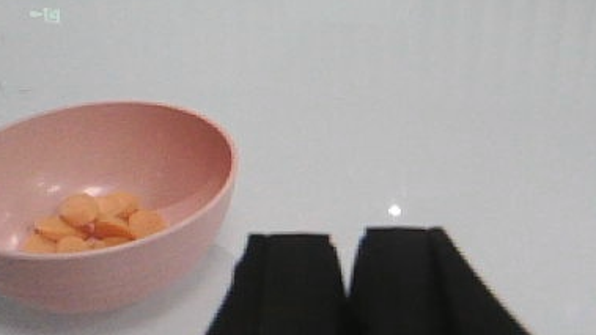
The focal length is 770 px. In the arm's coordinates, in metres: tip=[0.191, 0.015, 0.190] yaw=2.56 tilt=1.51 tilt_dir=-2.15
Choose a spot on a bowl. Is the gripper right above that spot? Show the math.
Bowl: pixel (161, 151)
Where the gripper would land: (348, 290)
Gap right in the image ≈ -0.101 m
Gap up in the image ≈ 0.274 m
Image right, in the arm's axes = (cos(yaw), sin(yaw)) = (cos(2.56), sin(2.56)) = (-0.836, 0.549)
Image up, in the arm's axes = (-sin(yaw), cos(yaw)) = (-0.549, -0.836)
Move = gap right × image right + gap up × image up = -0.101 × (-0.836, 0.549) + 0.274 × (-0.549, -0.836) = (-0.066, -0.285) m
Goal = tip + move = (0.191, 0.015) + (-0.066, -0.285) = (0.125, -0.270) m
Distance to move = √((-0.066)² + (-0.285)²) = 0.293 m
Lined up (within 0.02 m)? 0.293 ≥ 0.02, so no
